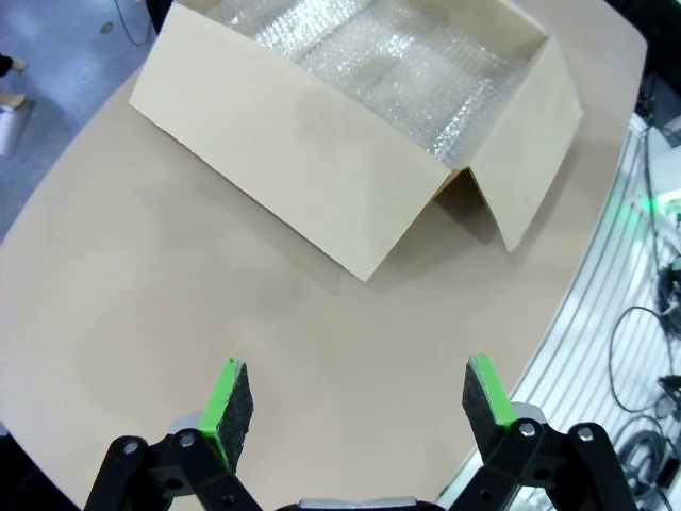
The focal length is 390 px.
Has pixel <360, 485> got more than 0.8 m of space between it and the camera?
no

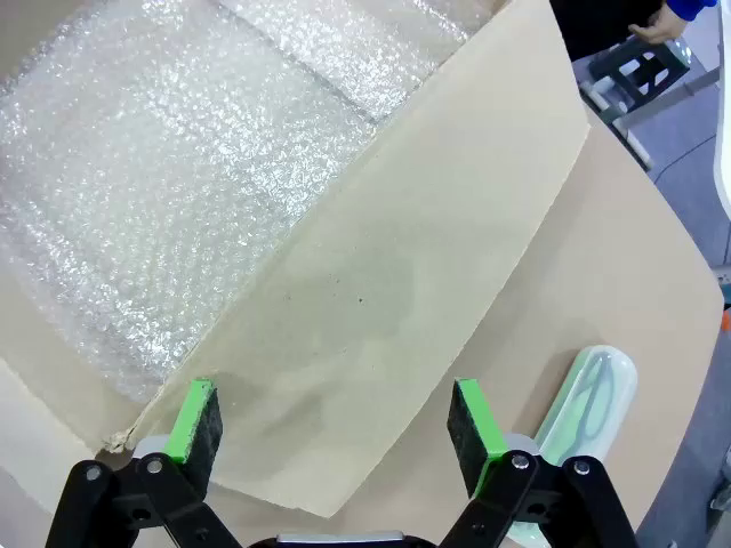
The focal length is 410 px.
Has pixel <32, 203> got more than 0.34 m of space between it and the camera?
no

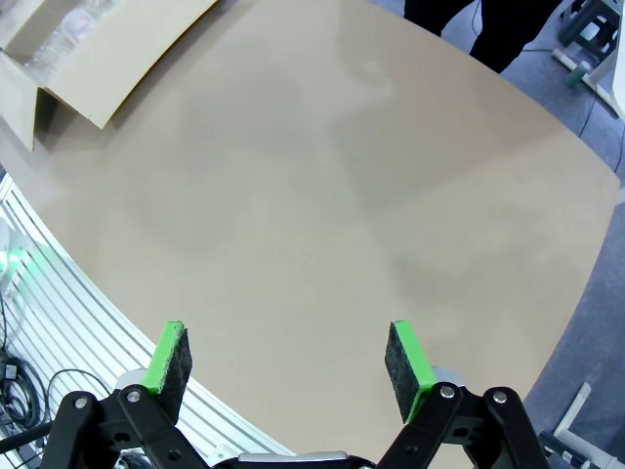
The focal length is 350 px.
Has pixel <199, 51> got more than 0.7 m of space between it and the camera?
no

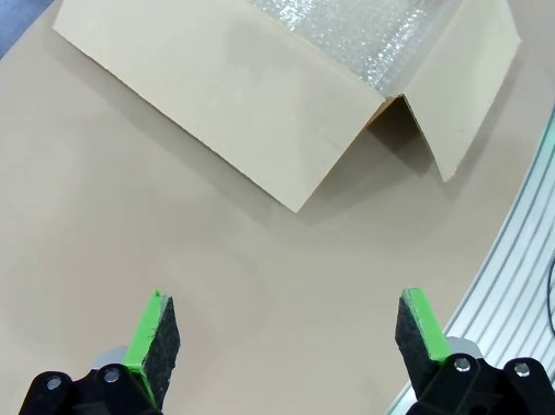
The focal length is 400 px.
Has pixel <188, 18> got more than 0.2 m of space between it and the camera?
yes

